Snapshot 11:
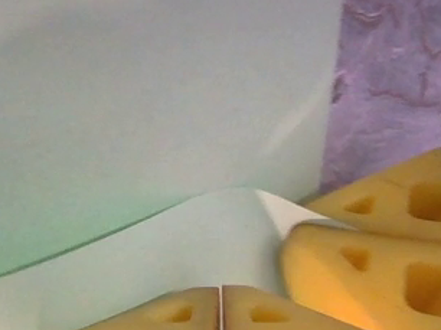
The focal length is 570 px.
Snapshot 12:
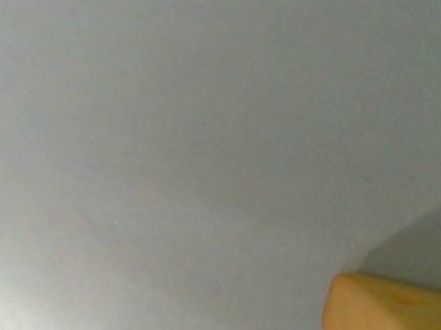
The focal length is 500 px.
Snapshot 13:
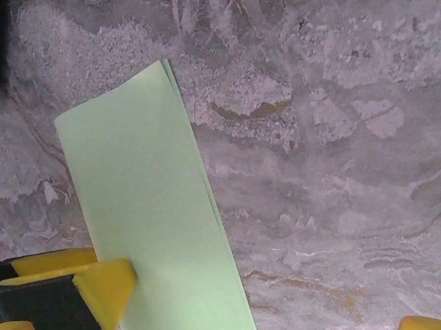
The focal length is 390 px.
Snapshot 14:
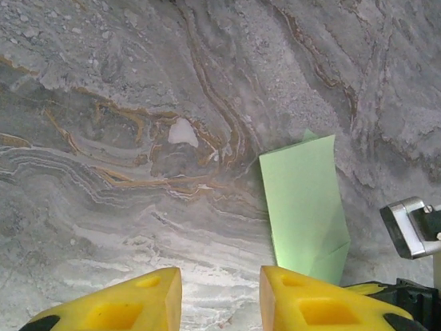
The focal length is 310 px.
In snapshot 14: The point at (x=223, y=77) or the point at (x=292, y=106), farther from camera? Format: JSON {"value": "point at (x=292, y=106)"}
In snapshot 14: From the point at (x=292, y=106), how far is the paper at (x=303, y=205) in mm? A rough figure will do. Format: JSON {"value_mm": 83}
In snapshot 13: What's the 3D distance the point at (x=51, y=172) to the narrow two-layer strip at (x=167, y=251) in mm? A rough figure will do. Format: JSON {"value_mm": 133}
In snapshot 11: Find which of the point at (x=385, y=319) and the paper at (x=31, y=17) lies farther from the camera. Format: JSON {"value": "point at (x=385, y=319)"}
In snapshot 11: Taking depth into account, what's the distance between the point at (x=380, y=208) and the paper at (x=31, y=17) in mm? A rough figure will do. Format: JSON {"value_mm": 75}
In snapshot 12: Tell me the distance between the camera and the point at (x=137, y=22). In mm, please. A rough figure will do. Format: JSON {"value_mm": 100}
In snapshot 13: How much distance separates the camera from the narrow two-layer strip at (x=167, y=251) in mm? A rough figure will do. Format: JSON {"value_mm": 213}
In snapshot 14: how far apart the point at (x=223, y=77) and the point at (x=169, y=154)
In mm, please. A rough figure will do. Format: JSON {"value_mm": 72}
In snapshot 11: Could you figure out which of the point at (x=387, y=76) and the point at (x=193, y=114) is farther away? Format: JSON {"value": "point at (x=387, y=76)"}
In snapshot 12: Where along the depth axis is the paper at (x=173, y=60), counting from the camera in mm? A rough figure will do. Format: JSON {"value_mm": 99}
